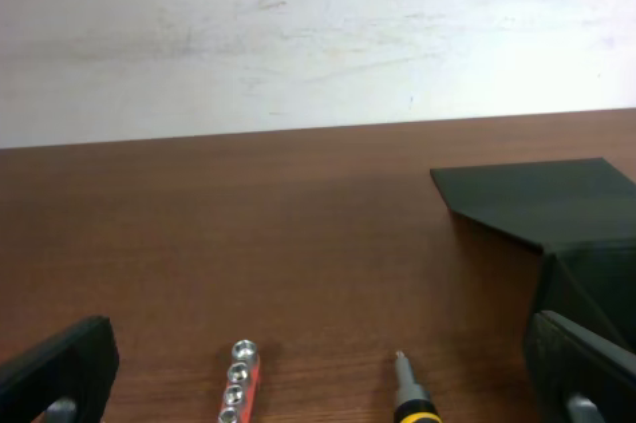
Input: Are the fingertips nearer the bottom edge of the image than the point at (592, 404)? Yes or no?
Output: no
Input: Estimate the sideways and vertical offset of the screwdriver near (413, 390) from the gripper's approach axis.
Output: 5.0 cm right, 14.0 cm down
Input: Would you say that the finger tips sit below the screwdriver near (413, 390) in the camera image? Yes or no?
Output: no
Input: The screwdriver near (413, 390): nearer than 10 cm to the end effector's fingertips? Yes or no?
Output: no
